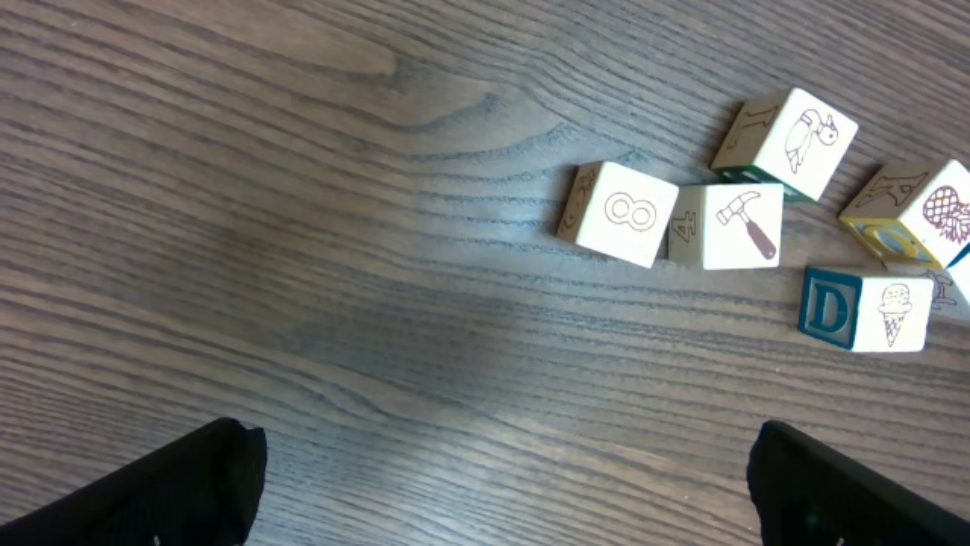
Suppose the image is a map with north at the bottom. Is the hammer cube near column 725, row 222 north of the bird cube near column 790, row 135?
yes
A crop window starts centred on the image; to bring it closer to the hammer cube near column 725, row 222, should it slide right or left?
right
